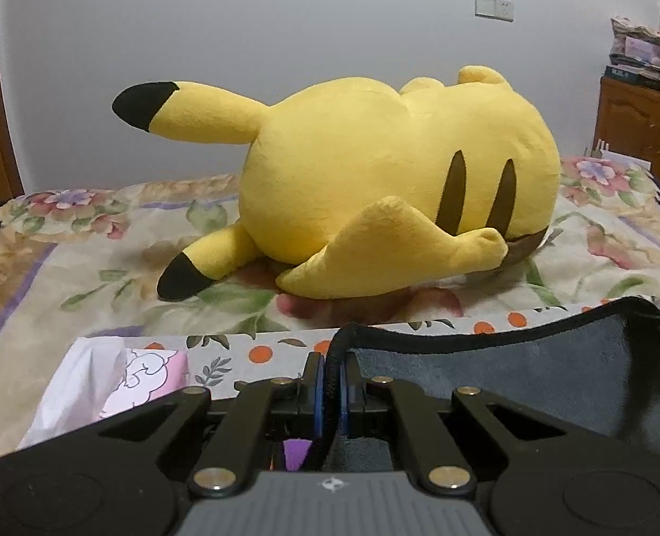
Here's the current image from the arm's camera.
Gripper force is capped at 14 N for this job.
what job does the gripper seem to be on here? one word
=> Tidying
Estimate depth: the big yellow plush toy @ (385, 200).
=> 30.8 cm
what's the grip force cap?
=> 14 N
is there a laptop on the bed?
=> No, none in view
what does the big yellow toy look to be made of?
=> It looks like soft plush fabric with stuffing inside.
